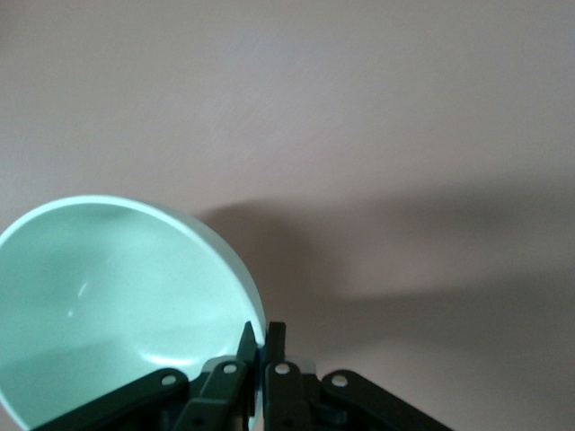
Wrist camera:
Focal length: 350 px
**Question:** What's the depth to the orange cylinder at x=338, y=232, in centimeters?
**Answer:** no orange cylinder visible

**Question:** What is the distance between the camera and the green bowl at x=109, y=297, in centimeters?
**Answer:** 19.2

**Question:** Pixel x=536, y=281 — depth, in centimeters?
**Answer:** 19.6

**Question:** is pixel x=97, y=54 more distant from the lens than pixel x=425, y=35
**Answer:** yes

